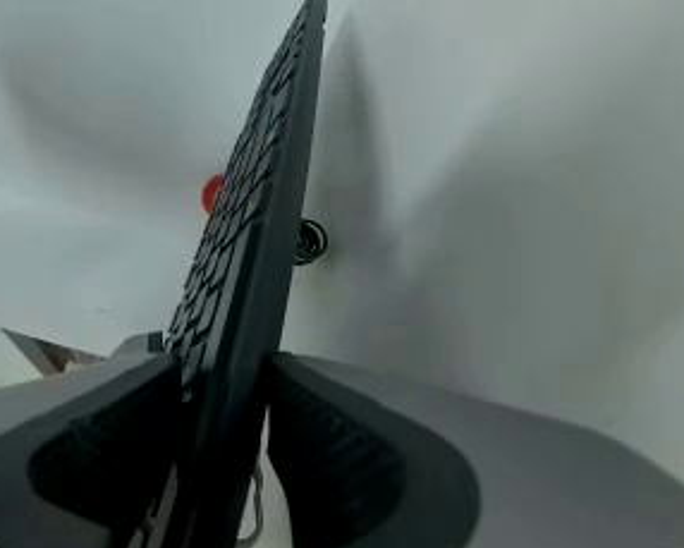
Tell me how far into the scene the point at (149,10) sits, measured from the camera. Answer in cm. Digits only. 31.8
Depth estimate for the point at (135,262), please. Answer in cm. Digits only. 67.8
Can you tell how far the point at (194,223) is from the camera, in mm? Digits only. 701
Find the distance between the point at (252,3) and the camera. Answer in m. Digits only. 0.342
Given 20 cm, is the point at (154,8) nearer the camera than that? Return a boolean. False
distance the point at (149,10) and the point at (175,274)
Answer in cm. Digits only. 53.0
